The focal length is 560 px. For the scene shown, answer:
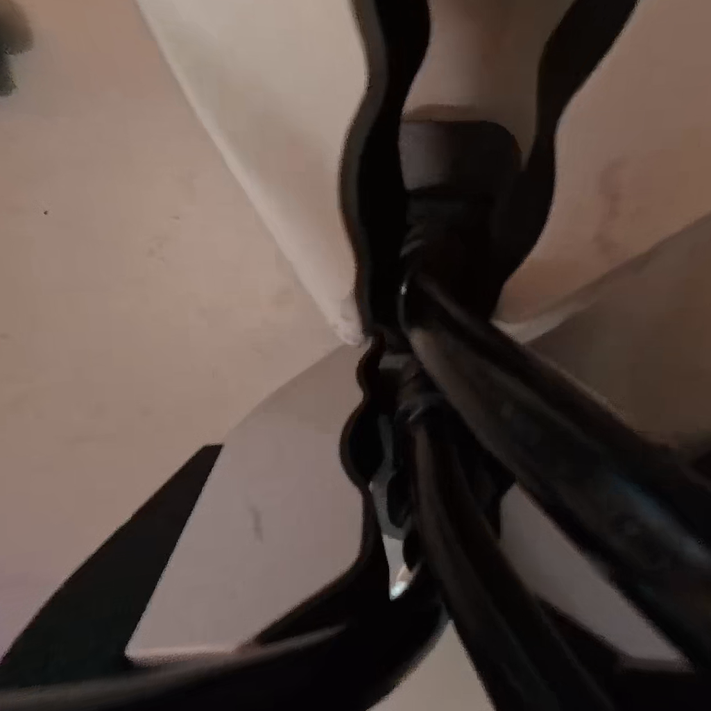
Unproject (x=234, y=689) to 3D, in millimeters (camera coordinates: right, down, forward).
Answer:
(-12, 34, 57)

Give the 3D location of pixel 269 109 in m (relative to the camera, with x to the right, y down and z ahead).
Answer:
(-0.008, -0.024, 0.060)

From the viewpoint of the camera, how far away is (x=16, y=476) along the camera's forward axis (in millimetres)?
212

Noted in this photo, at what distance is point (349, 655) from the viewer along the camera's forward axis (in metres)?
0.068

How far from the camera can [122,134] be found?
0.162 m

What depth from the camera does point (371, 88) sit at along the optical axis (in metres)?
0.054

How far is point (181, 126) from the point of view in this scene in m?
0.159

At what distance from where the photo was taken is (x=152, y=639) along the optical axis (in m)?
0.066

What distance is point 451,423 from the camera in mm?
85

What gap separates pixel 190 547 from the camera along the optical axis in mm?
77

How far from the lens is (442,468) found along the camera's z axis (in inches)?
3.07

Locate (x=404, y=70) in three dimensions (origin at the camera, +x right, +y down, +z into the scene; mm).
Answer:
(6, -28, 58)
